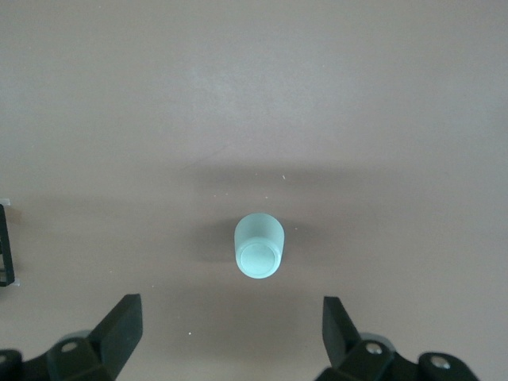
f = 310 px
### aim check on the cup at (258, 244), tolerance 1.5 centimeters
no

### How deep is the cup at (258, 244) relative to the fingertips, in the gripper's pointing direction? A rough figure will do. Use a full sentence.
To be level with the cup at (258, 244), the gripper must still advance 21 centimeters.

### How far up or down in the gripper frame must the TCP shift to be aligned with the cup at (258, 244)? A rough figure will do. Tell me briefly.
Move the gripper 3 centimeters down.

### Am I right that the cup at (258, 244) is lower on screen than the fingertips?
No.

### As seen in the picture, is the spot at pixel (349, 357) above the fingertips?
No.

